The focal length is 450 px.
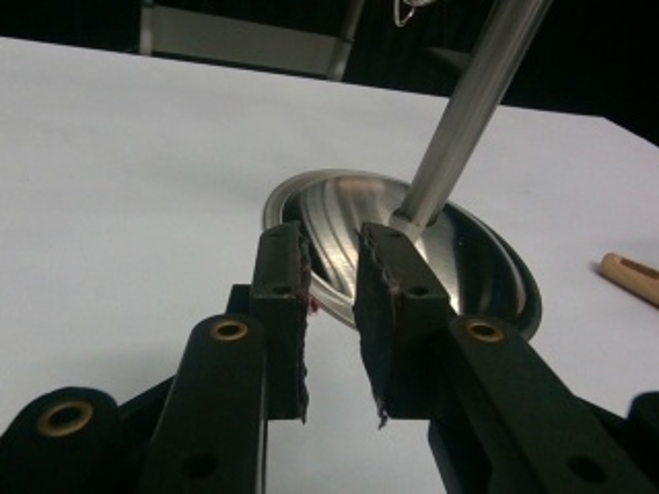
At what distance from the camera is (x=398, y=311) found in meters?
0.075

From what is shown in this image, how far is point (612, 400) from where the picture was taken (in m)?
0.196

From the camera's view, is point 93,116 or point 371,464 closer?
point 371,464

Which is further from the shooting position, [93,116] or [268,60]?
[268,60]

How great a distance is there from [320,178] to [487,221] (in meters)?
0.112

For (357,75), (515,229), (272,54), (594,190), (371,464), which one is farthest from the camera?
(357,75)

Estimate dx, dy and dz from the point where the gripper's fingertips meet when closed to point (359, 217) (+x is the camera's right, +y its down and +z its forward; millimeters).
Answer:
(16, -18, 133)

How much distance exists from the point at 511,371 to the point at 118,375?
0.118 meters

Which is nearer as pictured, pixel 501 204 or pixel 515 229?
pixel 515 229

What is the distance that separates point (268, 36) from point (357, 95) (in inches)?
52.46

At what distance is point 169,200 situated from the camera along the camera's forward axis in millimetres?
214

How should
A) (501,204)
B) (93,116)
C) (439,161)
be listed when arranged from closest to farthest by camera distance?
(439,161), (93,116), (501,204)

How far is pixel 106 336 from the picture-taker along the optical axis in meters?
0.144

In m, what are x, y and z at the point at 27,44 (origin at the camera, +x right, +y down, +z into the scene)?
(-0.226, -0.152, 0.313)

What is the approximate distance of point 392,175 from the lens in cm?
31.2

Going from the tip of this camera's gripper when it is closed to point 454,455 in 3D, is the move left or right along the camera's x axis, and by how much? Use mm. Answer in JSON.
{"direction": "right", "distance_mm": 19}

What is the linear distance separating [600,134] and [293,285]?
62.6 centimetres

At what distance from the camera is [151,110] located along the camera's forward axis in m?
0.285

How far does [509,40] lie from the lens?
0.176 meters

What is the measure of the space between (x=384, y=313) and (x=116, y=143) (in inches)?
8.52

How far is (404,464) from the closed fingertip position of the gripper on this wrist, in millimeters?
76

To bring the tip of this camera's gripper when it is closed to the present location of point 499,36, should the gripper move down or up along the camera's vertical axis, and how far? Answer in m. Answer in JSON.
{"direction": "up", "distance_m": 0.083}

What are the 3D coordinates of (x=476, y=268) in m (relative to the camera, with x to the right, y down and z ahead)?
(0.074, 0.011, 0.234)

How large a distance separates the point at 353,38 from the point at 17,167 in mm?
1840

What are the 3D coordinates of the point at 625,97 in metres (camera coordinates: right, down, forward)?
(0.795, -0.404, 1.281)

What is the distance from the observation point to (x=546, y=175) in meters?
0.398

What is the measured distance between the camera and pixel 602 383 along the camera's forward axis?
20.3 centimetres
